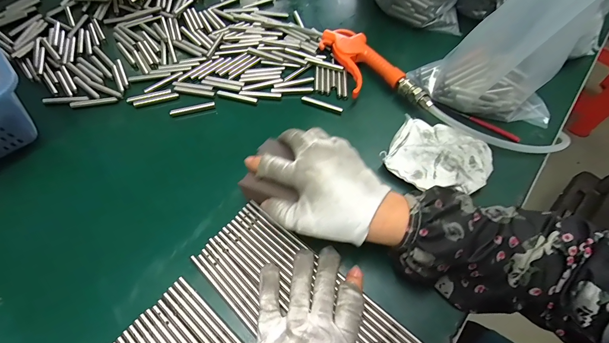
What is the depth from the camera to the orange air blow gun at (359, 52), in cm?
41.0
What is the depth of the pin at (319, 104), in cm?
39.7
